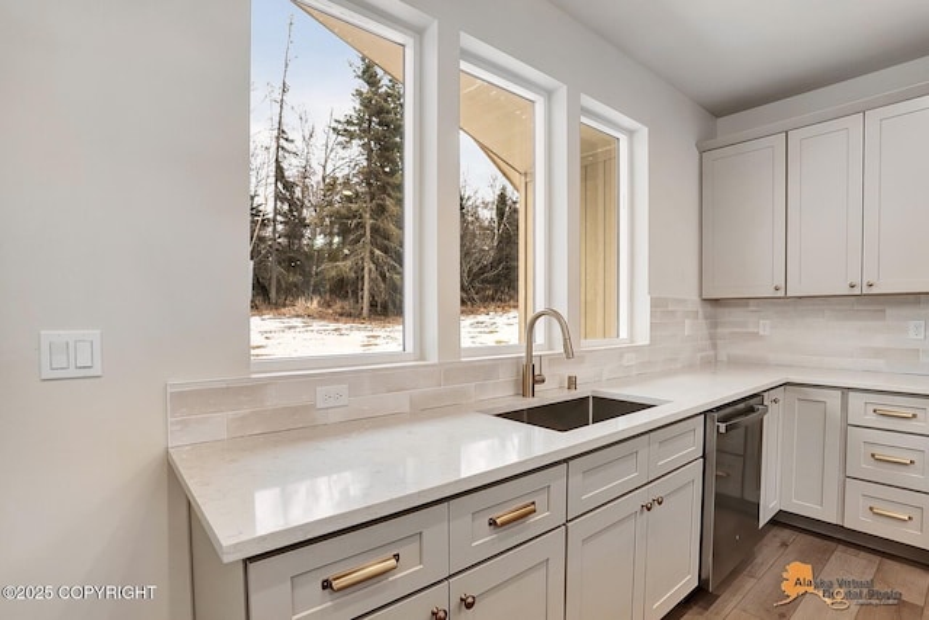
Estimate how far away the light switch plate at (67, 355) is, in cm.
113.9
